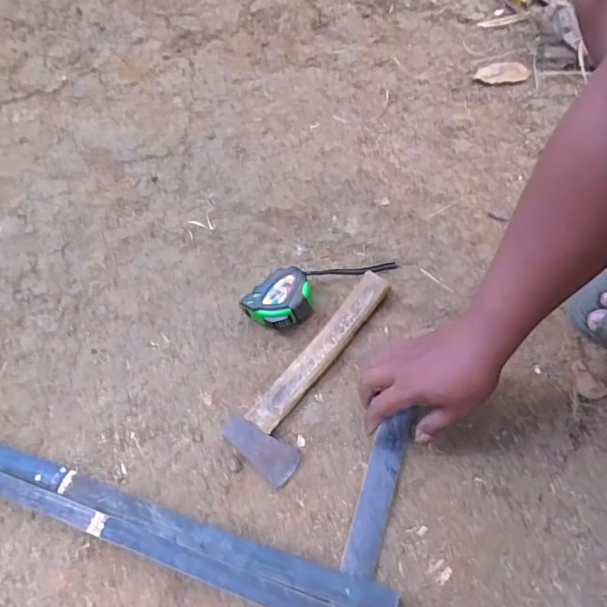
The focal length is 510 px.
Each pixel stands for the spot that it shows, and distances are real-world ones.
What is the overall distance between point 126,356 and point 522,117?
670 millimetres

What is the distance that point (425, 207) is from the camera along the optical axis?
0.708 m

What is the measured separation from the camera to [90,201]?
0.790 metres

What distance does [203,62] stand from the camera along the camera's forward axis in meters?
0.946

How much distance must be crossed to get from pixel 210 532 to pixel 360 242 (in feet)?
1.311

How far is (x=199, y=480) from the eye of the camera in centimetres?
55.3

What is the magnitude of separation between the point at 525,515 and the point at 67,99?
0.954m

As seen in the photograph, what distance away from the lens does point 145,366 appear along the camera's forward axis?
2.061 ft

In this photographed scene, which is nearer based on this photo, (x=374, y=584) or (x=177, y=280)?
(x=374, y=584)

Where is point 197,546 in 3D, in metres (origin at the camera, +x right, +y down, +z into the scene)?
(-0.106, 0.243, 0.496)

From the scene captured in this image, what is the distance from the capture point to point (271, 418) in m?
0.567

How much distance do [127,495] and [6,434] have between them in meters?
0.182

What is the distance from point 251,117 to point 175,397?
0.482 m

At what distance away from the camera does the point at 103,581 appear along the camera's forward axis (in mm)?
512

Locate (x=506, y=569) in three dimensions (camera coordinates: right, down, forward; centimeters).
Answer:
(19.9, 26.0, 47.7)

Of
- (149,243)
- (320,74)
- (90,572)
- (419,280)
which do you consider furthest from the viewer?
(320,74)

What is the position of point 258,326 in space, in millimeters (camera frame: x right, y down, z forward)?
(-57, 31, 641)

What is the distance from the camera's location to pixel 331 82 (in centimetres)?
87.8

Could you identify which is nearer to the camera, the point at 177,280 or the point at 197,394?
the point at 197,394

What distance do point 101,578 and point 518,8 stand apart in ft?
3.452

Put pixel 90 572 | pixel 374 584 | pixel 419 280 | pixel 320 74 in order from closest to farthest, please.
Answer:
pixel 374 584 → pixel 90 572 → pixel 419 280 → pixel 320 74

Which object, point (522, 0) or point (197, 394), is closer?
point (197, 394)

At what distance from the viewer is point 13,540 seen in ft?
1.760
